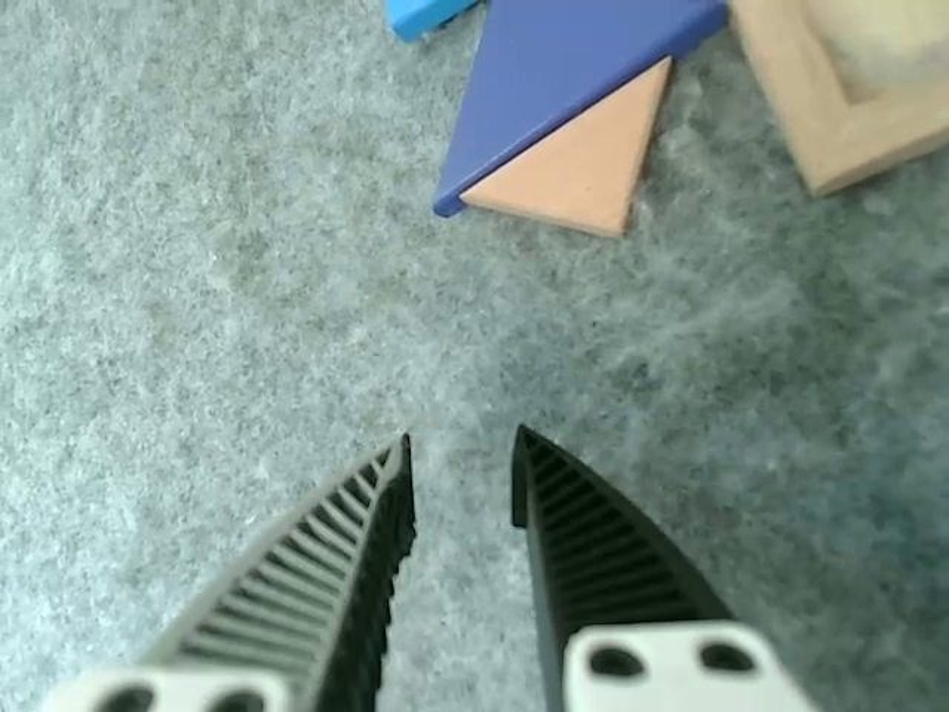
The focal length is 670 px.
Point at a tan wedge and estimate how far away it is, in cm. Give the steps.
Position in the image: (571, 169)
Opposite edges: (563, 124), (627, 221)
Size in the image = √((627 − 563)² + (221 − 124)²) = 116 px
True size ≈ 2.3 cm
Depth = focal length × true size ÷ size in the image = 670 × 2.3 ÷ 116 = 13.3 cm
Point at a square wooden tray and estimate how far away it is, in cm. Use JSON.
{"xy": [831, 125], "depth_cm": 11.3}
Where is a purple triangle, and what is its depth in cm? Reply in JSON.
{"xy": [579, 67], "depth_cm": 13.1}
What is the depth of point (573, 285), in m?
0.139
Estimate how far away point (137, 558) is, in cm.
19.2
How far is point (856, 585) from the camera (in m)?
0.116
